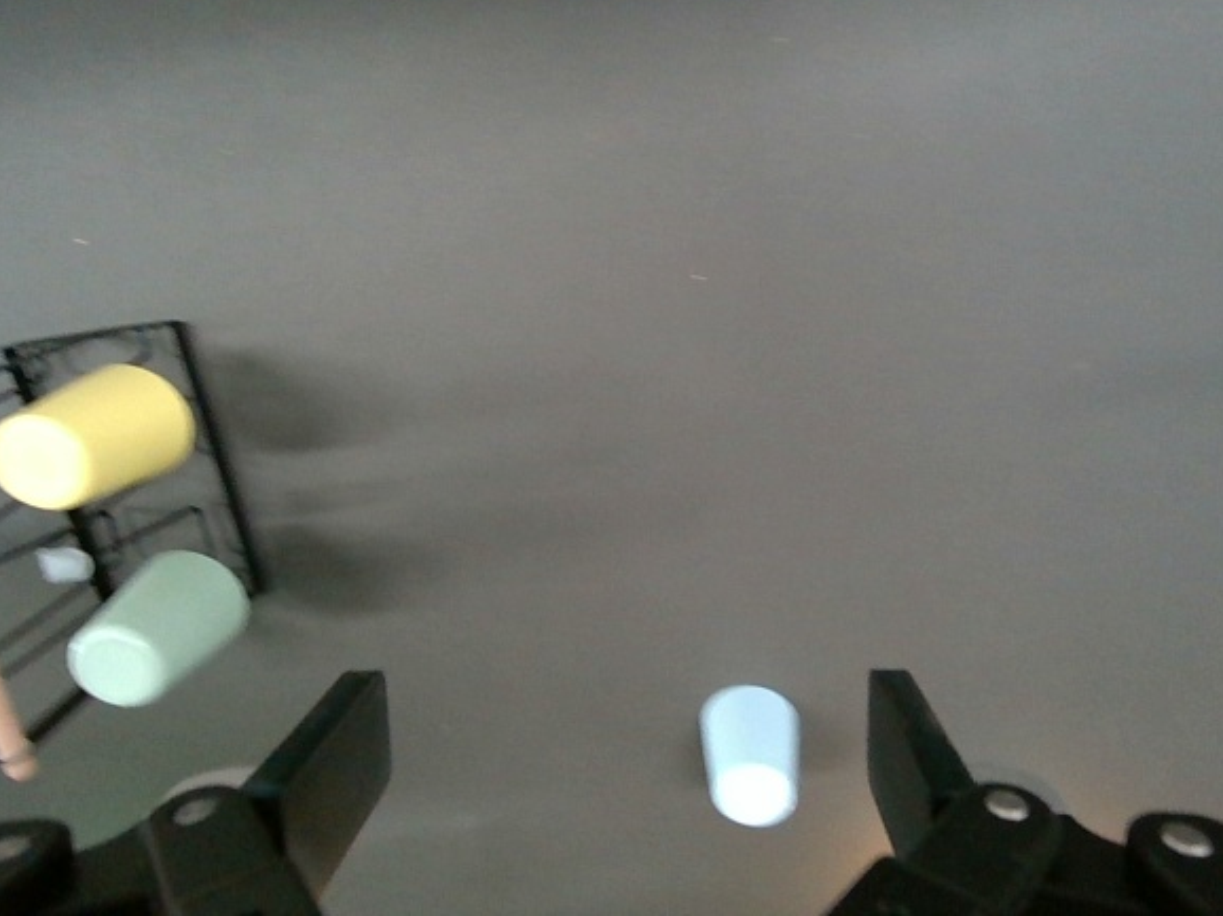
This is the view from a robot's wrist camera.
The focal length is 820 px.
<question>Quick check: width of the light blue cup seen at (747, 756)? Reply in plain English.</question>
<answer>I'd say 2.9 in.</answer>
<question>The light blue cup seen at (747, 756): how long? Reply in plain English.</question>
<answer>About 4.1 in, I think.</answer>
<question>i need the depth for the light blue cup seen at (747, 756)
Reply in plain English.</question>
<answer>24.0 in from the camera.</answer>
